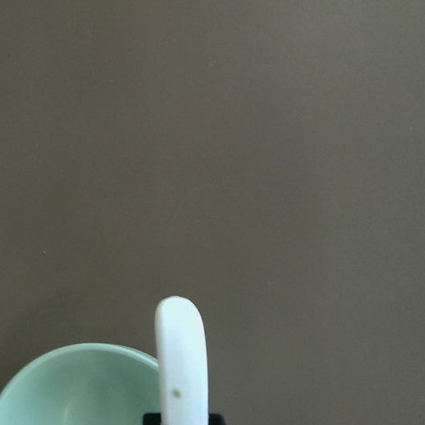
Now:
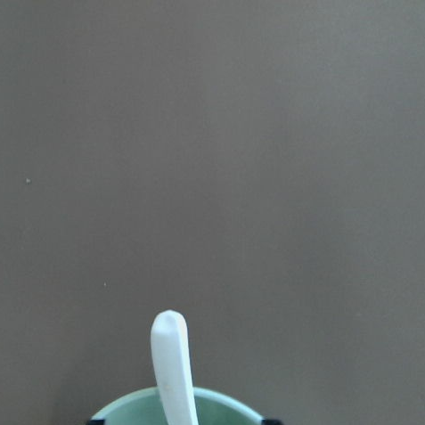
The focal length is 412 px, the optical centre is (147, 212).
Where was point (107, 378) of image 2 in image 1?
[47, 337]
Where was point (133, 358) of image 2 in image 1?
[71, 320]
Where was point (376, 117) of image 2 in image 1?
[302, 100]
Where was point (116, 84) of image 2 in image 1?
[63, 57]
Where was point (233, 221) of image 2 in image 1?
[168, 195]
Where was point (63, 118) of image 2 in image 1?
[11, 89]
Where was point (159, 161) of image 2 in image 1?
[102, 136]
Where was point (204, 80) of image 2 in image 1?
[147, 58]
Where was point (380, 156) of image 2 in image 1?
[303, 137]
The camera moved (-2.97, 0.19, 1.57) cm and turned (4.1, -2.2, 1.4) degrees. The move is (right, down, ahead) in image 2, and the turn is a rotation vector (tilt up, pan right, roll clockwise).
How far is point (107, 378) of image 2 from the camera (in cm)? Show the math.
Same point in image 1: (47, 337)
Lens distortion: small
Corrected for the turn = (47, 337) rotated by (-4.1, 2.2, -1.4) degrees = (65, 371)
Shift in x = 65 - 107 = -42 px
Pixels from centre = 65 - 147 = -82 px
Depth = (focal length · move right - pixels from centre · move ahead) / shift = (412 · (-2.97) - (-82) · 1.57) / (-42) = (-1223.64 - (-128.74)) / (-42) = -1094.9 / (-42) = 26.1 cm
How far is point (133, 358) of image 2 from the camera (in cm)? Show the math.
Same point in image 1: (71, 320)
Lens distortion: small
Corrected for the turn = (71, 320) rotated by (-4.1, 2.2, -1.4) degrees = (89, 353)
Shift in x = 89 - 133 = -44 px
Pixels from centre = 89 - 147 = -58 px
Depth = (focal length · move right - pixels from centre · move ahead) / shift = (412 · (-2.97) - (-58) · 1.57) / (-44) = (-1223.64 - (-91.06)) / (-44) = -1132.58 / (-44) = 25.7 cm
